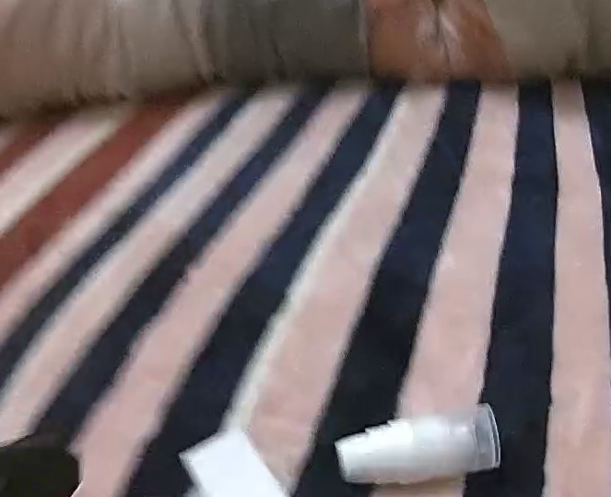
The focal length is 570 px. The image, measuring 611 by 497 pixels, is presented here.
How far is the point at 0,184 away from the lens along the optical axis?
502 mm

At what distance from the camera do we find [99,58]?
1.800 ft

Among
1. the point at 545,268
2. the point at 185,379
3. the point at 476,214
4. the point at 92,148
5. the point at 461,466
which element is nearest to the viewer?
the point at 461,466

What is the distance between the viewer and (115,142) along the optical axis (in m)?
0.53

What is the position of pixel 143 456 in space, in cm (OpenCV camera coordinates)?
(-7.3, 8.9, 23.1)

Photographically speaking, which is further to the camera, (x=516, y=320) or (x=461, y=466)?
(x=516, y=320)

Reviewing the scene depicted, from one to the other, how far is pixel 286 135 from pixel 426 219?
176mm

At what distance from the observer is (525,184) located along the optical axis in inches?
14.48

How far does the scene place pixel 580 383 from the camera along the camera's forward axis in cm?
23.0

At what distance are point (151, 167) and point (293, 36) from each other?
0.599 feet

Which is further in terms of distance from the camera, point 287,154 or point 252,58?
point 252,58

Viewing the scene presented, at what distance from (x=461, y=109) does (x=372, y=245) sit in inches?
8.50

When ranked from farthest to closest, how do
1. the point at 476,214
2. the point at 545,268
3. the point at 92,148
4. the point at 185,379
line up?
the point at 92,148
the point at 476,214
the point at 545,268
the point at 185,379

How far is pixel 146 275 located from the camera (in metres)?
0.34

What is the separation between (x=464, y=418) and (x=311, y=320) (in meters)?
0.10

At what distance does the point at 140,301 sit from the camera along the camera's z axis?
32.1cm

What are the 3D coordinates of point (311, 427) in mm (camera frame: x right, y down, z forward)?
(3, 76, 233)

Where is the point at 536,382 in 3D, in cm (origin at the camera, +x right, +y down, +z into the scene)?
(10.4, 5.7, 23.5)

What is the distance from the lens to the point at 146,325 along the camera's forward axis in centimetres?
30.1

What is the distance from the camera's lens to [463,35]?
1.568 feet

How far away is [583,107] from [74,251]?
0.44 metres

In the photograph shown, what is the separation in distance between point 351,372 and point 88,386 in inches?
5.28
